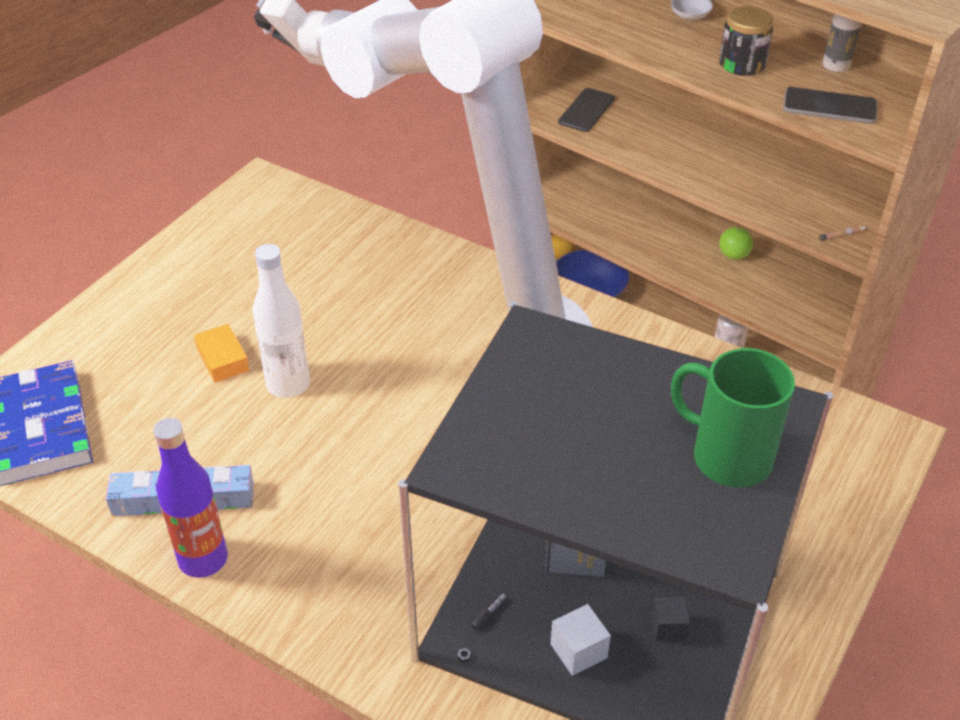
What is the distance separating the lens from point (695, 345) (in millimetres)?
1697

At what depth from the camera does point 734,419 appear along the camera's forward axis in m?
1.057

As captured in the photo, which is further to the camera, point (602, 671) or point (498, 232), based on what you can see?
point (498, 232)

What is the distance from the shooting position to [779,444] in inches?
45.46

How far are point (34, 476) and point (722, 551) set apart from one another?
90.7cm

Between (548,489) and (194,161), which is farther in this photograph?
(194,161)

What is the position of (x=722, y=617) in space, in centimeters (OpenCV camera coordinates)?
(27.6, 29.4, 136.4)

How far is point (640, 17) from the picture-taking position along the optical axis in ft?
7.646

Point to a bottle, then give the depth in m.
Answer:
(279, 328), 1.533 m

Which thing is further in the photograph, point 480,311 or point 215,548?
point 480,311

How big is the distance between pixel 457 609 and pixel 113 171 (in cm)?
259.1

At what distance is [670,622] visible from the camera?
1319 mm

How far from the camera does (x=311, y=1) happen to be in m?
4.310

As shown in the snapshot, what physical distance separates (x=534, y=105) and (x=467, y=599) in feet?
4.651

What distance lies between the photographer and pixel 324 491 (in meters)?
1.508

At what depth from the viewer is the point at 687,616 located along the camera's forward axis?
1325 millimetres

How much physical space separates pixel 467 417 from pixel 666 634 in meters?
0.367

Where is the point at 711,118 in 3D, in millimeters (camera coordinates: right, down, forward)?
(484, -505, 2499)
